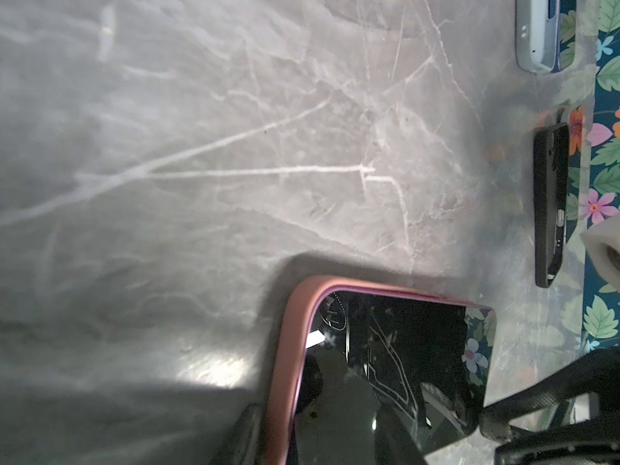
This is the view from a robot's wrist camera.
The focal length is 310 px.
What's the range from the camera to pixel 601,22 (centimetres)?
49.7 cm
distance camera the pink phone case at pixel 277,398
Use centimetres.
9.3 cm
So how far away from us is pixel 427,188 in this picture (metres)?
0.159 m
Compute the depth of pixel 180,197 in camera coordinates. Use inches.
3.1 in
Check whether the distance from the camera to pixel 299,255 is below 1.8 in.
No
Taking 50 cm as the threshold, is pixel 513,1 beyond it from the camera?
No
